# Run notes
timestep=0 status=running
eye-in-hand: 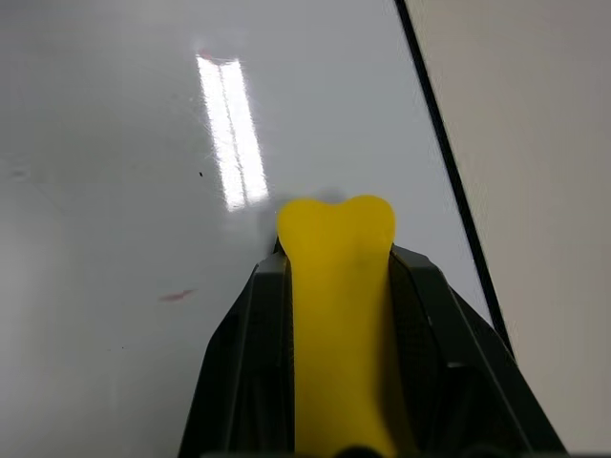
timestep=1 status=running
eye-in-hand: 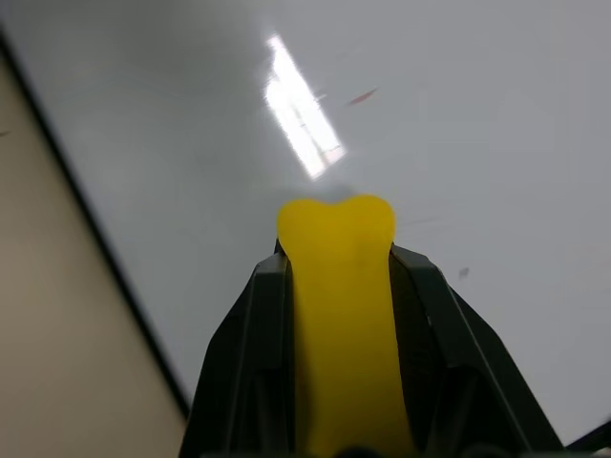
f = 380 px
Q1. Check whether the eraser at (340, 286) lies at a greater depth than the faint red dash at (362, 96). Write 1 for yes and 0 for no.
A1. 0

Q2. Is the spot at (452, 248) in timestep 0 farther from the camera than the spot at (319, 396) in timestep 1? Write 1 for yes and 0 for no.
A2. 1

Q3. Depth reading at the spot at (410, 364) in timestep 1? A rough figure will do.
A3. 3 inches

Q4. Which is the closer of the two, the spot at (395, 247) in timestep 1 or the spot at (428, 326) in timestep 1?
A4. the spot at (428, 326) in timestep 1

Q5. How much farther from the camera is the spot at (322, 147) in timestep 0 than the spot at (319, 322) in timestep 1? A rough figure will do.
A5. 1 inch

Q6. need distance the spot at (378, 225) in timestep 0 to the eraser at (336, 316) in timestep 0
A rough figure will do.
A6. 1 inch

